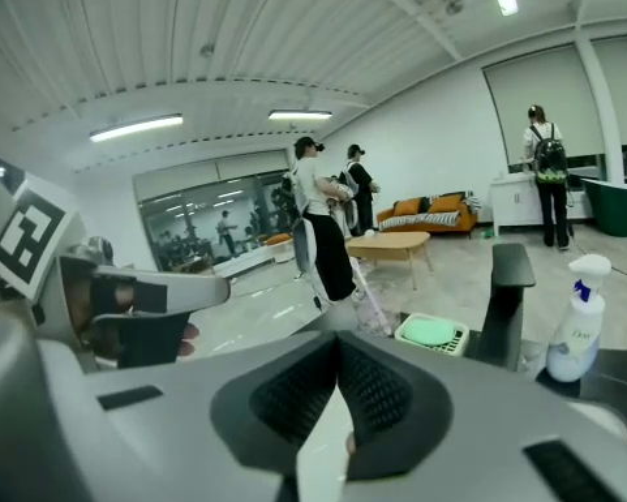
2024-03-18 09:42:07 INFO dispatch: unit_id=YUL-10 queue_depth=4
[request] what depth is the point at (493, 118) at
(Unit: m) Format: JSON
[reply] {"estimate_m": 1.81}
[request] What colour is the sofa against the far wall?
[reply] The sofa is orange.
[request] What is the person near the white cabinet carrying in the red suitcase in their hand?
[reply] The person near the white cabinet has no red suitcase in view, but is wearing a dark backpack.
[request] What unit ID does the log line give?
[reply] The log line gives the unit ID YUL-10.
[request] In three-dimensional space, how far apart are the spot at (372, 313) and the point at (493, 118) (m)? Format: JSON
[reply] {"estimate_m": 3.55}
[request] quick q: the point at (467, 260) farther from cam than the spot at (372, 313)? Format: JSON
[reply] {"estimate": true}
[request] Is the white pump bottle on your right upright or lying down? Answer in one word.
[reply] Upright
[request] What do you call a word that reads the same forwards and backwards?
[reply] A word that reads the same forwards and backwards is called a palindrome.
